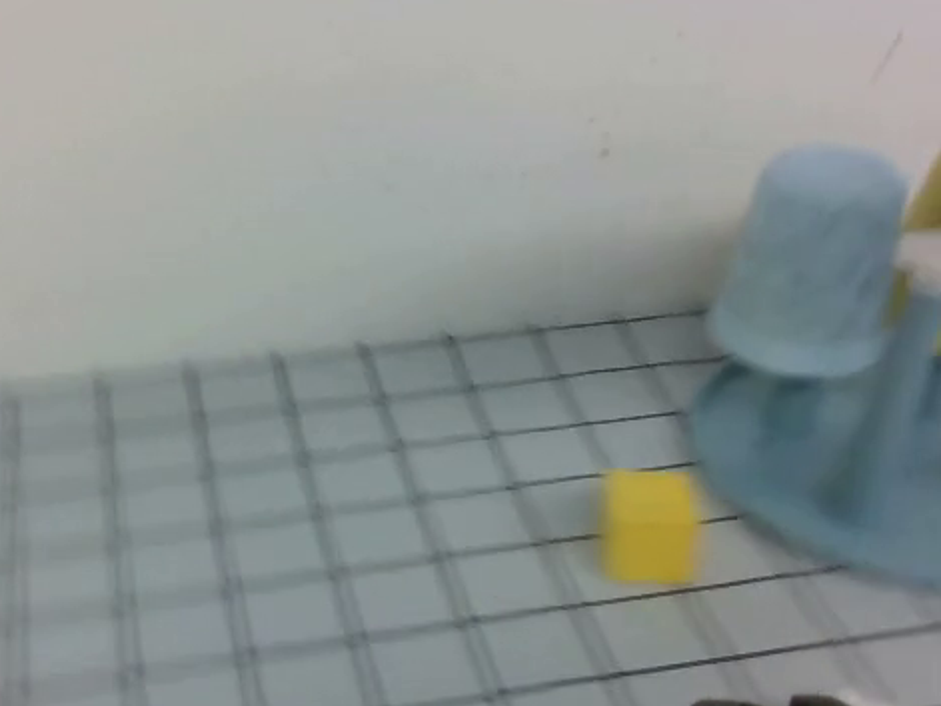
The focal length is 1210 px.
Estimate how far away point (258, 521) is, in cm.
64.2
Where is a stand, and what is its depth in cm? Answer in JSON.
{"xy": [846, 491], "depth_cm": 61.6}
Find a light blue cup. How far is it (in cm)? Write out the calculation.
Position in the image: (816, 265)
Opposite edges: (788, 376), (825, 145)
Size in pixels = sqrt((825 - 788)^2 + (376 - 145)^2) = 234 px
Physical size: about 11.0 cm
Distance from the camera = focal length * physical size / size in pixels = 1210 * 11.0 / 234 = 56.9 cm
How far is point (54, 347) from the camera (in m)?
0.726
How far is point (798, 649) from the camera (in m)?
0.564
